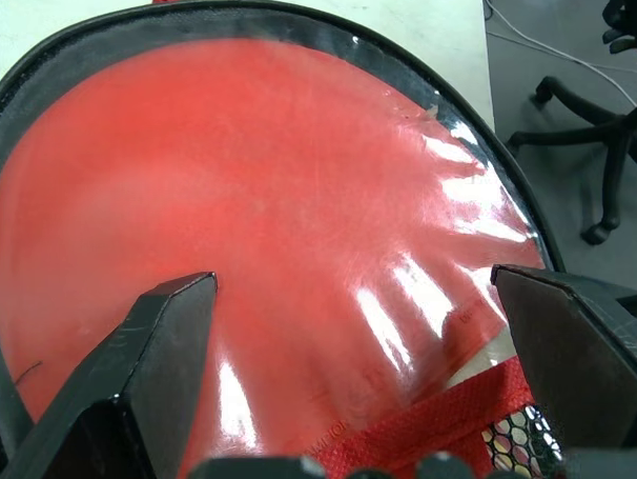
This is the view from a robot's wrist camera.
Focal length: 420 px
> What depth does the camera see point (x=2, y=152) at?
10.3cm
> Give me the range from the camera to the table tennis paddle at (x=239, y=194).
11.9cm
> depth from camera for point (x=591, y=191)
117.6cm
> Distance of point (x=570, y=439) from the lens?
7.4cm
